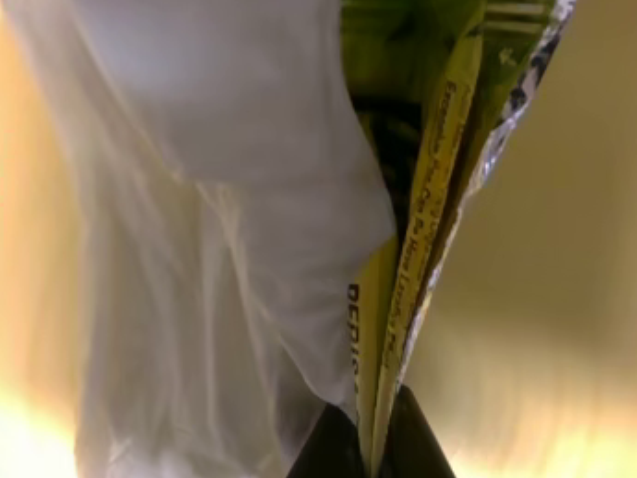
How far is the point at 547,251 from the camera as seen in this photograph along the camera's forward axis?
0.327ft

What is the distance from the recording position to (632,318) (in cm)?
10.0

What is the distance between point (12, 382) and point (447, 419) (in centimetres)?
7.5

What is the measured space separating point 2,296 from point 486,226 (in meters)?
0.082

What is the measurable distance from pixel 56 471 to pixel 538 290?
90 millimetres

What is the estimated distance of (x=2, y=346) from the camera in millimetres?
106

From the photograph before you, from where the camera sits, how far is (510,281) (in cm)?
10.1

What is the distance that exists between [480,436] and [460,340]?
1.8cm

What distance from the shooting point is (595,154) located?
0.097m

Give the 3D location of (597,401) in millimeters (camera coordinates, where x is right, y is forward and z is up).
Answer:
(50, 103, -29)

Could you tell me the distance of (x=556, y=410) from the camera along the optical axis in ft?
0.341

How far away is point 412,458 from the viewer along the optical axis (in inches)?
2.74

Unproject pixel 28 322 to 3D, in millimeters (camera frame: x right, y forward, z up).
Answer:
(-48, 105, -14)

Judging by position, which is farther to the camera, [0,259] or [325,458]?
[0,259]

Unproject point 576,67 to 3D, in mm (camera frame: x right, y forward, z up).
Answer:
(42, 94, 28)

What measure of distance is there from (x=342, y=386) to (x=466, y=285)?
31mm

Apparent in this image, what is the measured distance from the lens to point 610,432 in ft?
0.341

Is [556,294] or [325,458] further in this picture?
[556,294]

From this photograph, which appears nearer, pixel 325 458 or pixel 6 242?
pixel 325 458

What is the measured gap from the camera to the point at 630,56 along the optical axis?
0.305 feet

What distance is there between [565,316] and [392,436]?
0.044 m
